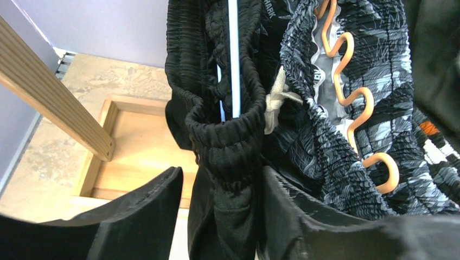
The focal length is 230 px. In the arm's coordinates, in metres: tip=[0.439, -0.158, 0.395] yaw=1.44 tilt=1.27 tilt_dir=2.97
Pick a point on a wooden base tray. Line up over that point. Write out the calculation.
Wooden base tray: at (147, 151)
Going straight down, the gripper lands at: (221, 171)
Gap right in the image ≈ -0.138 m
Gap up in the image ≈ 0.140 m
Image right, in the arm's axes = (cos(yaw), sin(yaw)) = (cos(1.44), sin(1.44)) = (0.130, 0.991)
Image up, in the arm's axes = (-sin(yaw), cos(yaw)) = (-0.991, 0.130)
Move = gap right × image right + gap up × image up = -0.138 × (0.130, 0.991) + 0.140 × (-0.991, 0.130) = (-0.157, -0.119) m
Target = tip + move = (0.439, -0.158) + (-0.157, -0.119) = (0.282, -0.277) m
Length of the move = √((-0.157)² + (-0.119)²) = 0.197 m
Lined up to begin with (within 0.02 m)? 0.197 ≥ 0.02, so no
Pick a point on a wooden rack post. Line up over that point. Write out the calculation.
Wooden rack post: at (27, 77)
Going straight down, the gripper lands at: (221, 171)
Gap right in the image ≈ -0.211 m
Gap up in the image ≈ 0.123 m
Image right, in the arm's axes = (cos(yaw), sin(yaw)) = (cos(1.44), sin(1.44)) = (0.130, 0.991)
Image up, in the arm's axes = (-sin(yaw), cos(yaw)) = (-0.991, 0.130)
Move = gap right × image right + gap up × image up = -0.211 × (0.130, 0.991) + 0.123 × (-0.991, 0.130) = (-0.149, -0.193) m
Target = tip + move = (0.439, -0.158) + (-0.149, -0.193) = (0.290, -0.351) m
Length of the move = √((-0.149)² + (-0.193)²) = 0.244 m
Lined up to begin with (within 0.02 m)? 0.244 ≥ 0.02, so no
